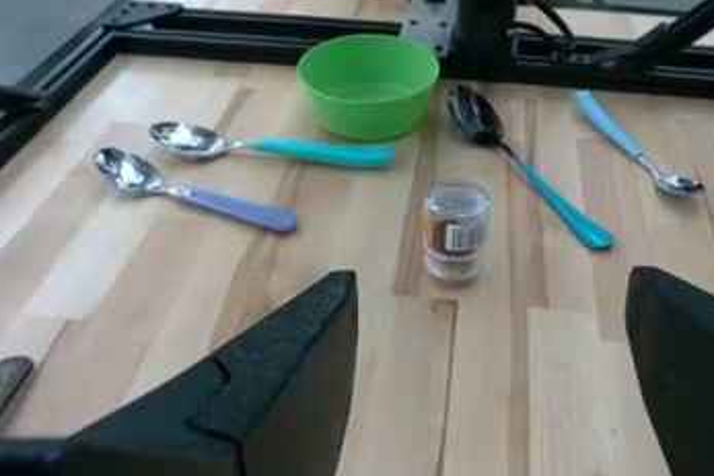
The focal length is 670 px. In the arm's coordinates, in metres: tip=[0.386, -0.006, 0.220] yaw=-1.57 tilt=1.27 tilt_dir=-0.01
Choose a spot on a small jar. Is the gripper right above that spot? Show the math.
Small jar: at (455, 231)
Where the gripper would land: below the picture
Error right in the picture ~ 0.009 m
Error up in the picture ~ 0.226 m
Picture right, in the arm's axes = (cos(yaw), sin(yaw)) = (cos(-1.57), sin(-1.57)) = (0.001, -1.000)
Picture up, in the arm's axes = (-sin(yaw), cos(yaw)) = (1.000, 0.001)
Move = error right * picture right + error up * picture up = 0.009 * (0.001, -1.000) + 0.226 * (1.000, 0.001) = (0.226, -0.009) m
Target = tip + move = (0.386, -0.006) + (0.226, -0.009) = (0.612, -0.015) m
Length of the move = sqrt(0.226**2 + (-0.009)**2) = 0.226 m
Lined up (within 0.02 m)? 0.226 >= 0.02, so no
